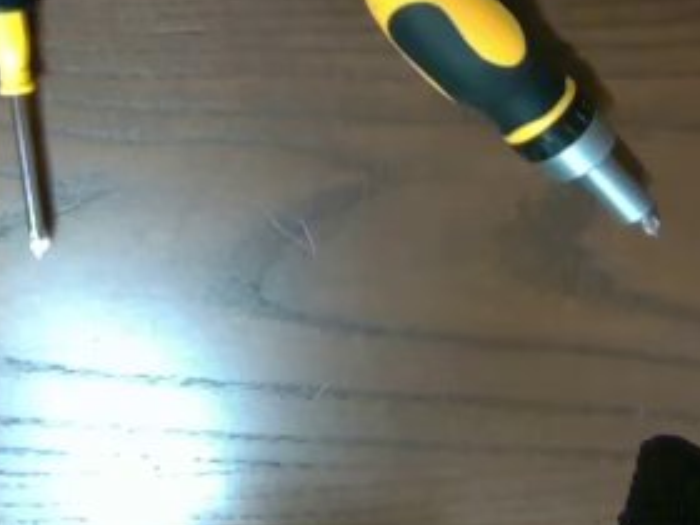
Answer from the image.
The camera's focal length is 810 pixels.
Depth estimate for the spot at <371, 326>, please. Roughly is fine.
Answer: It's about 27 cm away.
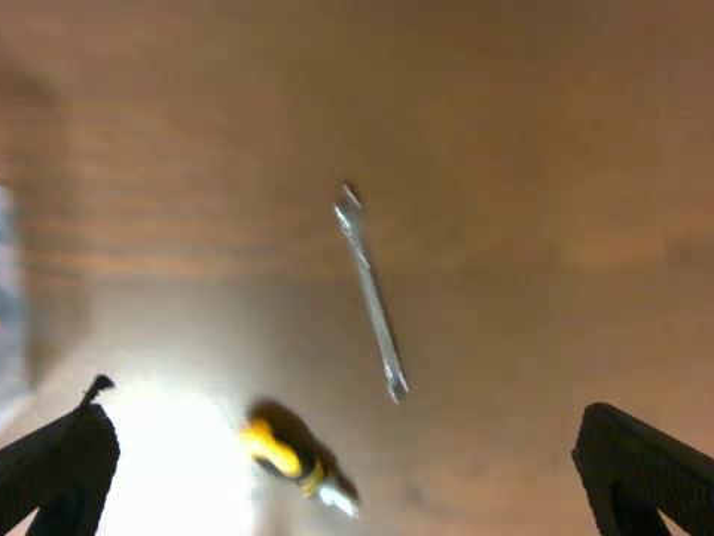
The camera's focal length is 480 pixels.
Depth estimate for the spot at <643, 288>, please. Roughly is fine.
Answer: It's about 42 cm away.
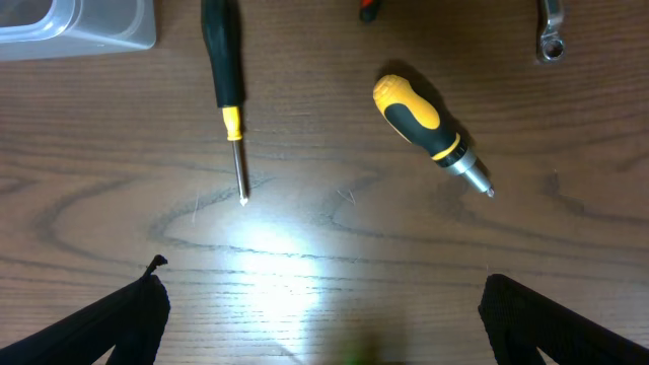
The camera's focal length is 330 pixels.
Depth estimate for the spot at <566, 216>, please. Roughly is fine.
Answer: It's about 25 cm away.
